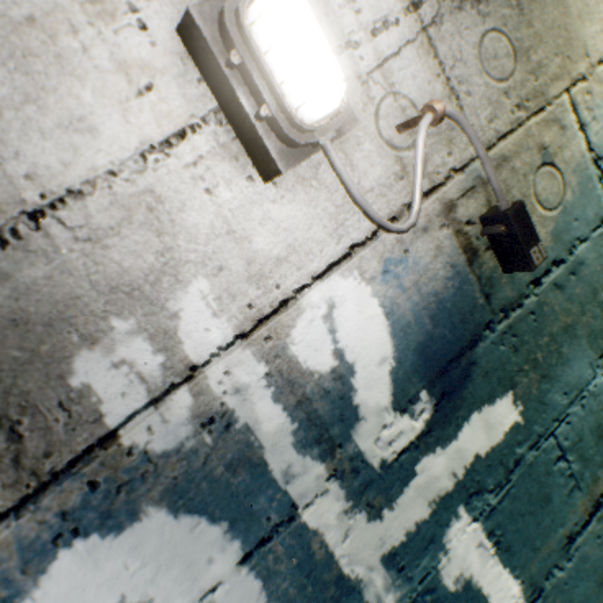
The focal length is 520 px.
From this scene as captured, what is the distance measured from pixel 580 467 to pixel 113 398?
3.87ft

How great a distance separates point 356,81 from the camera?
1.03 metres

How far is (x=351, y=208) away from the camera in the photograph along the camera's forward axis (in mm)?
1021

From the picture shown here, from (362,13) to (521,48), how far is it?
437 millimetres

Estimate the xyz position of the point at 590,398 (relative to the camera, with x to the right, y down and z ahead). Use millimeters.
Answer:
(750, 256, 1362)

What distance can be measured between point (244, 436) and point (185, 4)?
0.73m

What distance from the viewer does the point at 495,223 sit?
1.09 metres

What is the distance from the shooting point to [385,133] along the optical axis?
41.6 inches

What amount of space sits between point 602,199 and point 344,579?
112 centimetres

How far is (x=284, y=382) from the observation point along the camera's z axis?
953 millimetres

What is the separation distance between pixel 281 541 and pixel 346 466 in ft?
0.61

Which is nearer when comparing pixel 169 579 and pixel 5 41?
pixel 5 41

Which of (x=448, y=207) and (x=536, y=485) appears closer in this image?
(x=448, y=207)

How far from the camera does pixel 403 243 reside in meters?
1.08

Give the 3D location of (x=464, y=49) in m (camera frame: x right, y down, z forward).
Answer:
(0.35, -0.54, 1.15)

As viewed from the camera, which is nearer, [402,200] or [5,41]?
[5,41]

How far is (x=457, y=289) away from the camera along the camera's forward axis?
3.76 feet

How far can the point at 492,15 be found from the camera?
119 centimetres

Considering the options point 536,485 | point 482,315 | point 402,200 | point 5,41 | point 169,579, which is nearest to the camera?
point 5,41

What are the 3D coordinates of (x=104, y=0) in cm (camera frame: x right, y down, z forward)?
(-30, -45, 81)

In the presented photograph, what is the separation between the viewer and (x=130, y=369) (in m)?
0.83

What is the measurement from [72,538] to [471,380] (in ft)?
2.76

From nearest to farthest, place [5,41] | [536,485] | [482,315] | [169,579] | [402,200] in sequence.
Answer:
[5,41]
[169,579]
[402,200]
[482,315]
[536,485]
